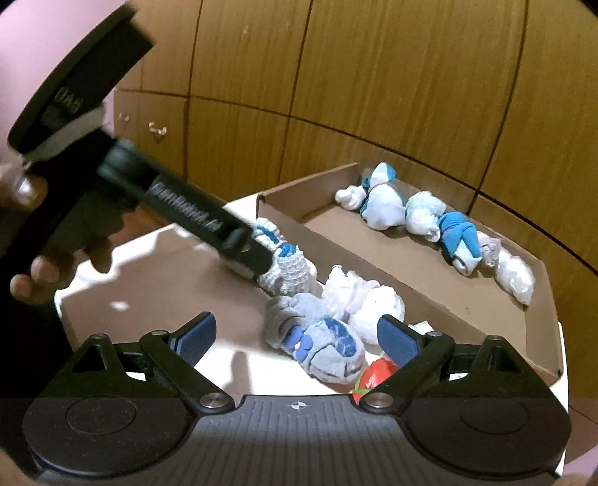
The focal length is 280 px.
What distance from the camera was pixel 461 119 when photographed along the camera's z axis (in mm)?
288

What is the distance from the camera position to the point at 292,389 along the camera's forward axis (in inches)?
6.33

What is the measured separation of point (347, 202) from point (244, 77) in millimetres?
346

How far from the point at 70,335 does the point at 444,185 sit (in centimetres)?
44.9

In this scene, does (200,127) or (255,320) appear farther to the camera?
(200,127)

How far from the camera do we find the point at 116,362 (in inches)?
2.47

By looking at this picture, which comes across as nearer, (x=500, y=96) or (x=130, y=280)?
(x=130, y=280)

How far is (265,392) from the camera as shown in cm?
15.7

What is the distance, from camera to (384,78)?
326 mm

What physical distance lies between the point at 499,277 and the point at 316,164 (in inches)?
13.14

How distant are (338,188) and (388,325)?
0.953ft

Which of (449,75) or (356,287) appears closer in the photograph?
(356,287)

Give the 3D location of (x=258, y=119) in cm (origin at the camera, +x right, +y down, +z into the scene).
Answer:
(-7.7, -26.2, 48.9)

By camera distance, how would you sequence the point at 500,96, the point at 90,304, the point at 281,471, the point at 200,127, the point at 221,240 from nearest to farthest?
the point at 281,471 → the point at 221,240 → the point at 90,304 → the point at 500,96 → the point at 200,127

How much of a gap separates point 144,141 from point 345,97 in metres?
0.76

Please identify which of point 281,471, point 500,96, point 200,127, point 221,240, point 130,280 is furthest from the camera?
point 200,127

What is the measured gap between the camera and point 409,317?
0.19m

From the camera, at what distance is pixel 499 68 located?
22.1 centimetres

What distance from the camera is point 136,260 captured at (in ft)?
0.72

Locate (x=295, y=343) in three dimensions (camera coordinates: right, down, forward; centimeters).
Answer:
(-0.1, 5.3, 16.5)

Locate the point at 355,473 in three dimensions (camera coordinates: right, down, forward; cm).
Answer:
(1.0, 3.7, 3.6)

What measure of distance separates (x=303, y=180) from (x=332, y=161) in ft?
0.53

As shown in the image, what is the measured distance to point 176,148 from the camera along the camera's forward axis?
0.69m
